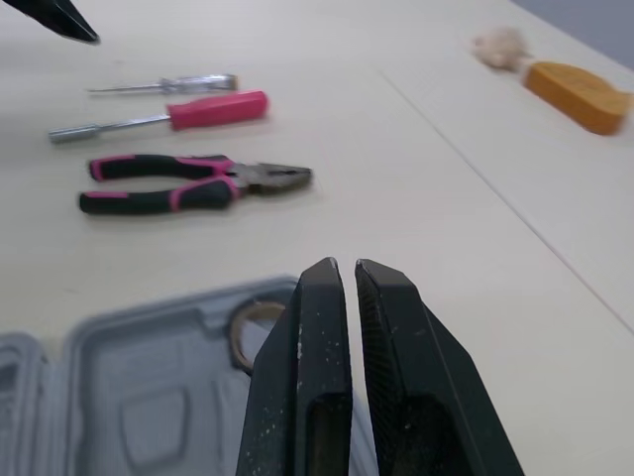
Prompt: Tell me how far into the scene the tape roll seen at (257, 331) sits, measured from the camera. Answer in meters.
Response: 0.200 m

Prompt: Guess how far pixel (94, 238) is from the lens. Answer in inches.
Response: 9.5 in

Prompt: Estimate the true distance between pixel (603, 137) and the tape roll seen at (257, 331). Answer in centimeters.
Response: 42.2 cm

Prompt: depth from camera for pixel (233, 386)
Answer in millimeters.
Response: 181 mm

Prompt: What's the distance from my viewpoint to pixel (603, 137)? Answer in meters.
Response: 0.404 m

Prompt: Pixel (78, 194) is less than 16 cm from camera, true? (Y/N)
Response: N

